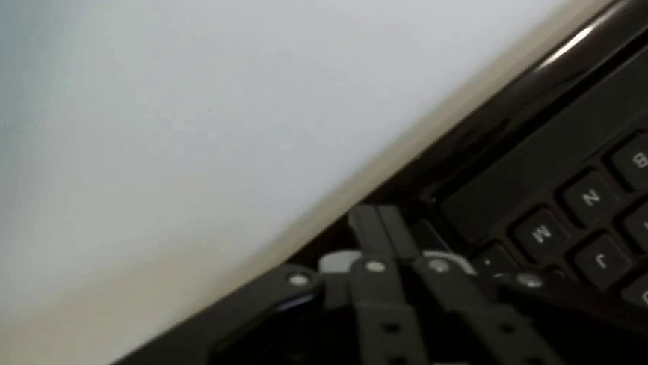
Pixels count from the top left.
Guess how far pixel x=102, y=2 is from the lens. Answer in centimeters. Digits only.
17.2
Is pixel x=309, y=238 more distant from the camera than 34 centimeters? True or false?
False.
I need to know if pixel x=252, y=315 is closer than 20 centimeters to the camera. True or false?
True.
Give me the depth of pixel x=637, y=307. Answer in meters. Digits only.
0.119
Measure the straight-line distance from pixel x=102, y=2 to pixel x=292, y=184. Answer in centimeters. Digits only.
8.6
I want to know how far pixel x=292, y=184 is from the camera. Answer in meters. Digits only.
0.188
